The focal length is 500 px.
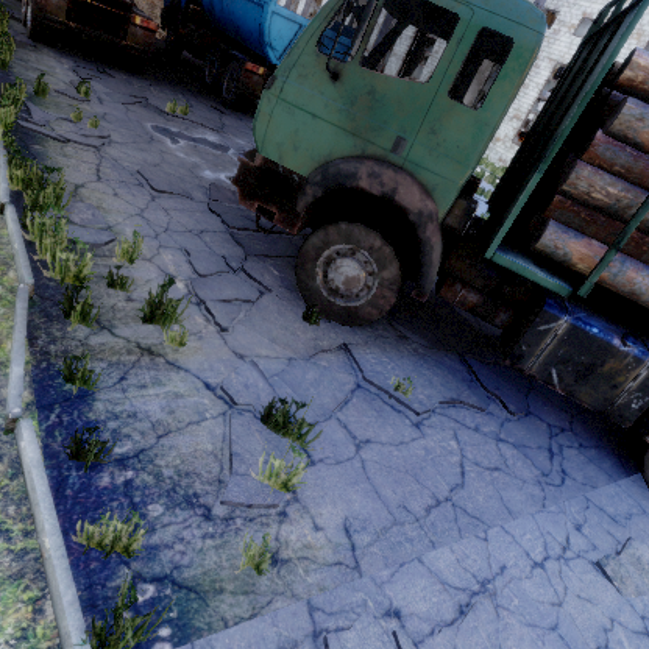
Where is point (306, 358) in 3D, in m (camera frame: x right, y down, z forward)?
(-0.20, 0.33, 5.15)

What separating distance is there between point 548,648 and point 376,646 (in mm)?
1348

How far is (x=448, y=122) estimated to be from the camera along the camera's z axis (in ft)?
15.6

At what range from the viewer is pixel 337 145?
5.12 m

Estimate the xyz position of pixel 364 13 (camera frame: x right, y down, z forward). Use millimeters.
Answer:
(336, -2705, 4227)

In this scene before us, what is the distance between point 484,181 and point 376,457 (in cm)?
2258

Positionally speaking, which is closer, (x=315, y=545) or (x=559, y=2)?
(x=315, y=545)

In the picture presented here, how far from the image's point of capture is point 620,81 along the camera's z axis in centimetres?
415

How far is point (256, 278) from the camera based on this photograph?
5.95 metres

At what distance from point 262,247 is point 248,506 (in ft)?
14.1

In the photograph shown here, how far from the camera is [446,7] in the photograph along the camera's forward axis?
4.41m

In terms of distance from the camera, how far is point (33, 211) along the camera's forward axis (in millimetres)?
5251

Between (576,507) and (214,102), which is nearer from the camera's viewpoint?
(576,507)

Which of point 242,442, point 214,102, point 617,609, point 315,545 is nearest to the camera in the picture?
point 315,545

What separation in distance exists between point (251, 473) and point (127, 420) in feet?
3.18

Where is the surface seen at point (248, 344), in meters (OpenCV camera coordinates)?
(-0.76, 0.18, 4.95)

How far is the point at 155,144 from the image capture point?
29.2 feet

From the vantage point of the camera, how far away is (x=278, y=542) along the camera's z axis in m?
3.27

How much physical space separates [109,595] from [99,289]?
289cm

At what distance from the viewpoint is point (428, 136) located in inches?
191

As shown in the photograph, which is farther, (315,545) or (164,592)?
(315,545)

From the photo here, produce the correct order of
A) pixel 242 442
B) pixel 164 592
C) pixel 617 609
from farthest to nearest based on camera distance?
pixel 617 609 → pixel 242 442 → pixel 164 592

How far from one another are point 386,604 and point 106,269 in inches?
154
